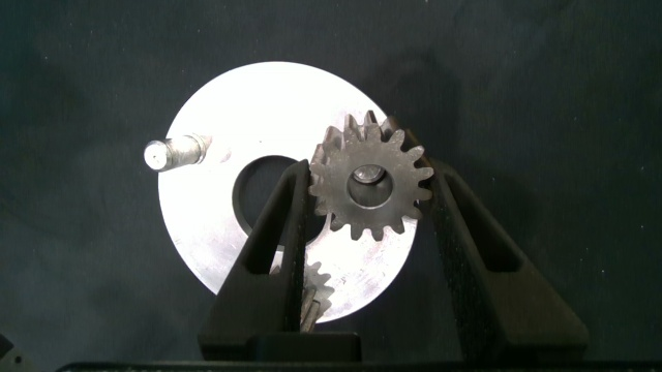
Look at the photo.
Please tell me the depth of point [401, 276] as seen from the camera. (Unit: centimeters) 17.4 cm.
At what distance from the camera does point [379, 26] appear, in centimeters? 14.8 cm.
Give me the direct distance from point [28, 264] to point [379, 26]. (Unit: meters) 0.268 m.
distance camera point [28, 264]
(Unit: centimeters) 22.4 cm.
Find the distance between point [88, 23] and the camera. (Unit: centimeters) 17.5 cm.
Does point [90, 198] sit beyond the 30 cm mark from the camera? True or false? False.
